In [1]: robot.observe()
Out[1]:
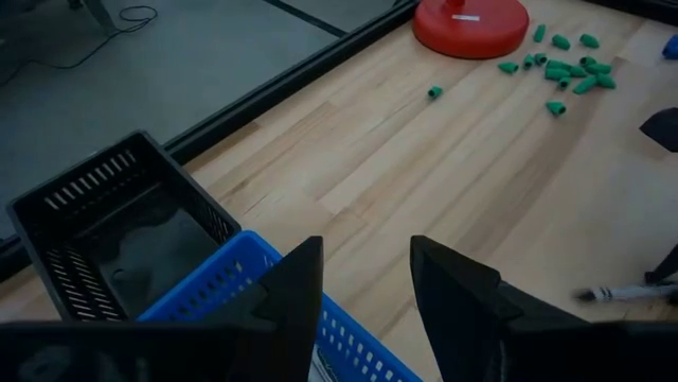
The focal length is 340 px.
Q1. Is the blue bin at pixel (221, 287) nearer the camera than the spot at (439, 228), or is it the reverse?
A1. blue bin at pixel (221, 287)

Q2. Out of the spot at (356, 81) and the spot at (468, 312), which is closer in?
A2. spot at (468, 312)

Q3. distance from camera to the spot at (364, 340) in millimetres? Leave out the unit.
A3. 187

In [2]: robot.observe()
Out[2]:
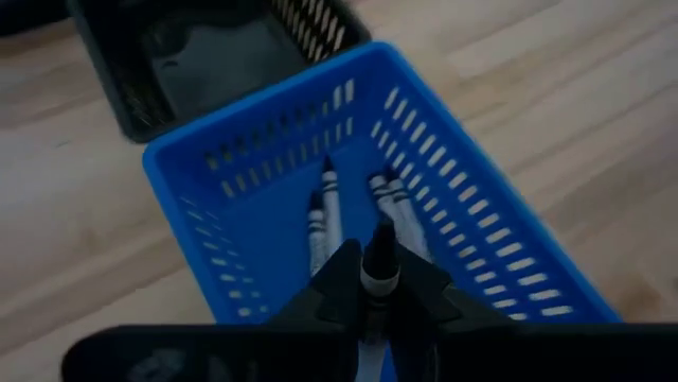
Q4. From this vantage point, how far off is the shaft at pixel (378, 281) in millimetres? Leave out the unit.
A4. 78

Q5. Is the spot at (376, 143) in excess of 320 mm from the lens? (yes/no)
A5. no

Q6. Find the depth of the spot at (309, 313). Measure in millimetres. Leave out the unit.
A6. 60

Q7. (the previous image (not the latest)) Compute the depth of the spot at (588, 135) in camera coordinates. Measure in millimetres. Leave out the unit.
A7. 347

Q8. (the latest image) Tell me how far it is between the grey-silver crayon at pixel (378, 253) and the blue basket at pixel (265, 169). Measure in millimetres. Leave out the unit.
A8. 108

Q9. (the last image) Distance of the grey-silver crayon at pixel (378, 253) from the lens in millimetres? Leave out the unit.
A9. 77

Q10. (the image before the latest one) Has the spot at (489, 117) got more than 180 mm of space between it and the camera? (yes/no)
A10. yes

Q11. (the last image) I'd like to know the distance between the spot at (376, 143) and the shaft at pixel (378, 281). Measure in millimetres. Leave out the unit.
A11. 123

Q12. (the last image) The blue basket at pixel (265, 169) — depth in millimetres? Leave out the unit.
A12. 172

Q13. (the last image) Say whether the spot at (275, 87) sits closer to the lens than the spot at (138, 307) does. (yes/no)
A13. yes

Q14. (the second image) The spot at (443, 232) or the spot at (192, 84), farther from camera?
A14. spot at (192, 84)

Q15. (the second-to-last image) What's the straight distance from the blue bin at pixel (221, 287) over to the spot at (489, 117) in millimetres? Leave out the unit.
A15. 313

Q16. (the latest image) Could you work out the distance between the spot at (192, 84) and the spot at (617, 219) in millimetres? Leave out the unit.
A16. 259

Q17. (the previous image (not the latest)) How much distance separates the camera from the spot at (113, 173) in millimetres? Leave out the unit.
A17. 297

